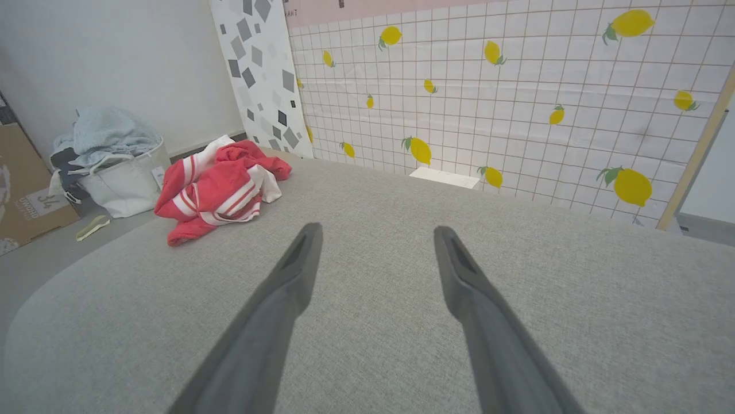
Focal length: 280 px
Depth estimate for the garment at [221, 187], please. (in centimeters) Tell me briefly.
The z-distance from the camera to the garment at [221, 187] is 35.3 cm.
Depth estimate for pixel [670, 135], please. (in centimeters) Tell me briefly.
The z-distance from the camera to pixel [670, 135] is 59.8 cm.
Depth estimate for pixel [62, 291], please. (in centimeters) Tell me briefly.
The z-distance from the camera to pixel [62, 291] is 31.8 cm.
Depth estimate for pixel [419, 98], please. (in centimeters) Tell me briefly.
The z-distance from the camera to pixel [419, 98] is 91.3 cm.
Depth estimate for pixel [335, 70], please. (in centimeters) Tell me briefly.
The z-distance from the camera to pixel [335, 70] is 105.7 cm.
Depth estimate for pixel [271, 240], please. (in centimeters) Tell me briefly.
The z-distance from the camera to pixel [271, 240] is 34.0 cm.
